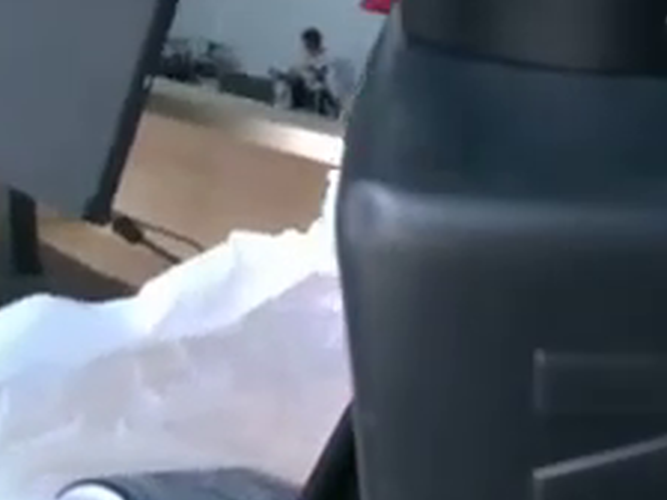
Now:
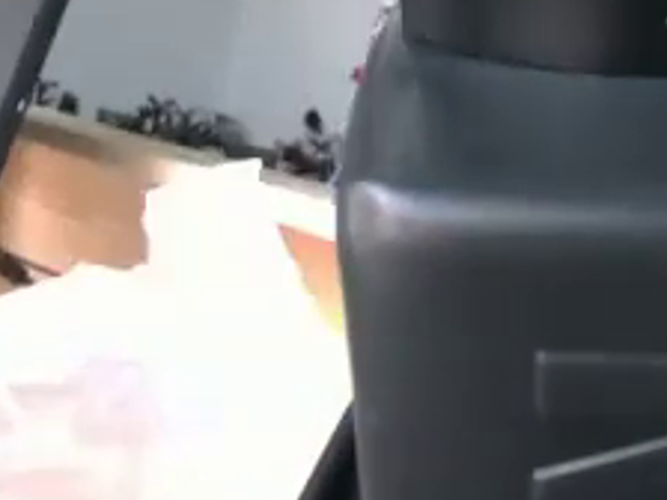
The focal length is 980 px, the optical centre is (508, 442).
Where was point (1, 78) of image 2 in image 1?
[127, 59]
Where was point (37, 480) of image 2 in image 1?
[211, 424]
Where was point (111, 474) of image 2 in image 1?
[271, 417]
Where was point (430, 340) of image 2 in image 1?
on the gripper
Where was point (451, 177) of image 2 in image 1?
on the gripper
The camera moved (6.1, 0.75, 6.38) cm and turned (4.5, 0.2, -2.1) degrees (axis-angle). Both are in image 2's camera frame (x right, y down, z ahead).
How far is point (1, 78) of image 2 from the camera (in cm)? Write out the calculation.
Match in image 1: (127, 59)
Lens distortion: small
Without the rotation = (127, 59) rotated by (-4.5, -0.2, 2.1) degrees = (146, 132)
Shift in x = 146 − 1 = 145 px
Pixels from centre = 146 − 508 = -362 px
Depth = (focal length × move right − pixels from centre × move ahead) / shift = (980 × 6.1 − (-362) × 6.38) / 145 = (5978 − (-2309.56)) / 145 = 8287.56 / 145 = 57.2 cm
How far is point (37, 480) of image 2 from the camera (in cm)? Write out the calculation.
Match in image 1: (211, 424)
Lens distortion: small
Without the rotation = (211, 424) rotated by (-4.5, -0.2, 2.1) degrees = (206, 490)
Shift in x = 206 − 37 = 169 px
Pixels from centre = 206 − 508 = -302 px
Depth = (focal length × move right − pixels from centre × move ahead) / shift = (980 × 6.1 − (-302) × 6.38) / 169 = (5978 − (-1926.76)) / 169 = 7904.76 / 169 = 46.8 cm
